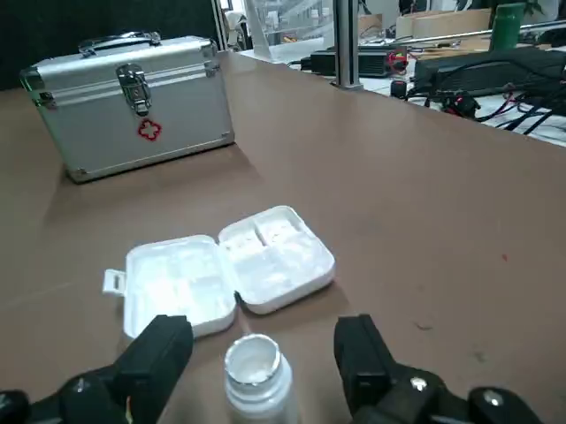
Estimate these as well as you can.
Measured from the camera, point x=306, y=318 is 24.3 cm away.
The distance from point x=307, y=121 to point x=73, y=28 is 140.8 cm.
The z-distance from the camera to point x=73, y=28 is 145.1 cm.
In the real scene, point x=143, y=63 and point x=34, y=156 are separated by 34.9 cm, point to point.
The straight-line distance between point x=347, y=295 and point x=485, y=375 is 9.9 cm.
